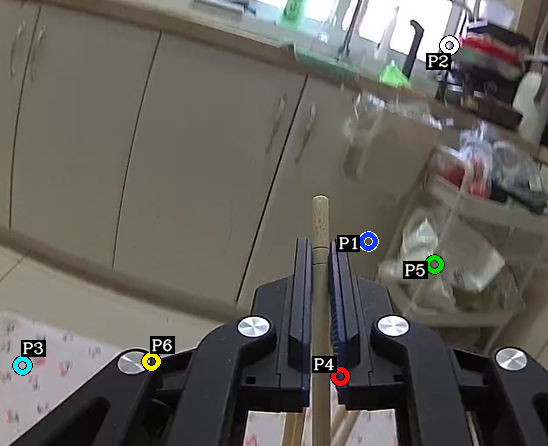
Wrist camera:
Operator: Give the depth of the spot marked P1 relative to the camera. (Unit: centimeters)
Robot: 102.2 centimetres
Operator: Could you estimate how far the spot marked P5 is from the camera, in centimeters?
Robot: 80.3 centimetres
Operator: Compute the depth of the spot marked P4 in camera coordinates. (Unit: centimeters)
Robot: 7.7 centimetres
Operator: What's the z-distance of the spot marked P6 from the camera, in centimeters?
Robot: 7.7 centimetres
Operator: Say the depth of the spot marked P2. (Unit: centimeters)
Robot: 118.1 centimetres
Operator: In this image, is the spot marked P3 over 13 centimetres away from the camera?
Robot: yes
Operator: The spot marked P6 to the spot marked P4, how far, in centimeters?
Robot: 4.0 centimetres
